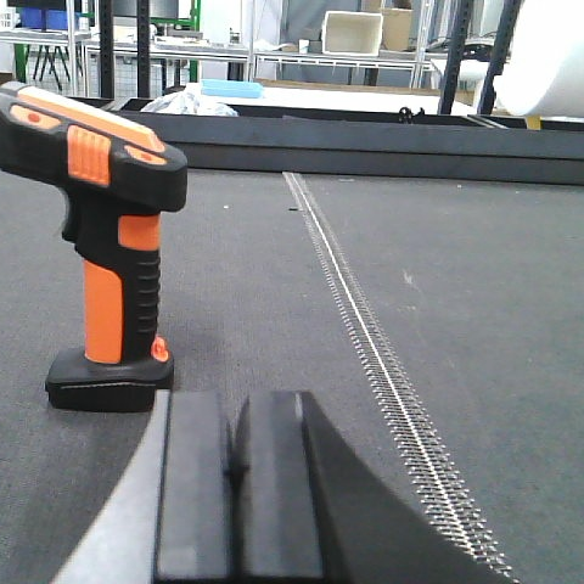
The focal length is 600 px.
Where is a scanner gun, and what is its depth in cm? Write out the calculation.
Position in the image: (102, 243)
Edge pixels: (90, 106), (90, 410)
Span in the image = 410 - 106 = 304 px
Actual span ~ 17.4 cm
Depth = focal length * actual span / span in the image = 600 * 17.4 / 304 = 34.3 cm
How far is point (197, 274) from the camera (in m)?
0.57
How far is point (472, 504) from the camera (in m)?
0.31
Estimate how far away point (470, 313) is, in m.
0.52
